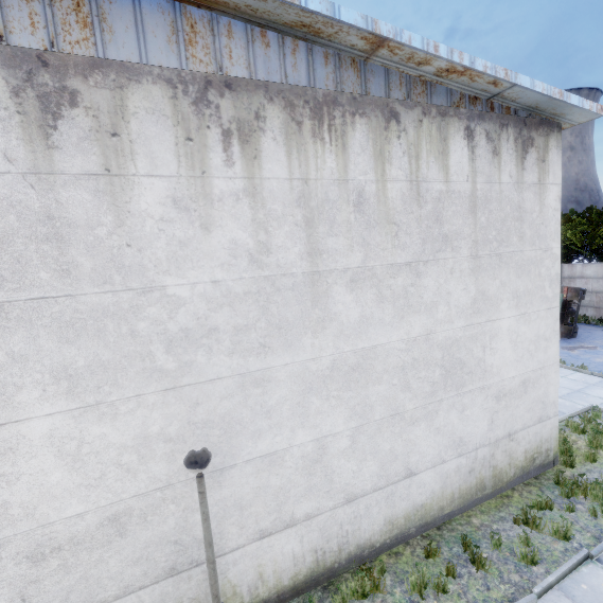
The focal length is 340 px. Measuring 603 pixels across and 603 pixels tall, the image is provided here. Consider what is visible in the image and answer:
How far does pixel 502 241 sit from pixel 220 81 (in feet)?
19.3

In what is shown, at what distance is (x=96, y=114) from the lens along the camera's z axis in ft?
13.2

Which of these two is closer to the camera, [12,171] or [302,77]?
[12,171]

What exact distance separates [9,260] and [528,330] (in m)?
8.99

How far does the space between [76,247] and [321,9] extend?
13.9ft

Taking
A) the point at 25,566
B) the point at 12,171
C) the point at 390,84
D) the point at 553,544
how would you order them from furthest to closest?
1. the point at 553,544
2. the point at 390,84
3. the point at 25,566
4. the point at 12,171

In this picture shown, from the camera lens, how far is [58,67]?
3859 mm

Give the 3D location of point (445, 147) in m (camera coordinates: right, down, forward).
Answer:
(2.61, -2.77, 6.01)

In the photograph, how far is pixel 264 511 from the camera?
527 cm

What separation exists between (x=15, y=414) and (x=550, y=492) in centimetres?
980

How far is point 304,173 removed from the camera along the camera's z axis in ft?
16.6

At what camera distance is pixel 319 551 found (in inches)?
225

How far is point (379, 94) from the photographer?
17.8 ft

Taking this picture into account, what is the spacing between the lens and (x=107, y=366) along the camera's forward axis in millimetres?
4297

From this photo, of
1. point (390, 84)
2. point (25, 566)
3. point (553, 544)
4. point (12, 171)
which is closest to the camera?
point (12, 171)

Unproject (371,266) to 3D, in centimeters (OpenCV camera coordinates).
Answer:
(118, -59, 563)

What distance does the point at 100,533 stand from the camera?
4431 millimetres

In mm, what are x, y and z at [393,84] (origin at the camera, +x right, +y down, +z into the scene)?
(1522, -3561, 5492)

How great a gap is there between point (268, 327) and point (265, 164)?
2.34 meters

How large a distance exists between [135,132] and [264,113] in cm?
171

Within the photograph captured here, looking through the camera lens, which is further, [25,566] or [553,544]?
[553,544]

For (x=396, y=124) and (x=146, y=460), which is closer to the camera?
(x=146, y=460)

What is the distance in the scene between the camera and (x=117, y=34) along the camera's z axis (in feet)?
13.2
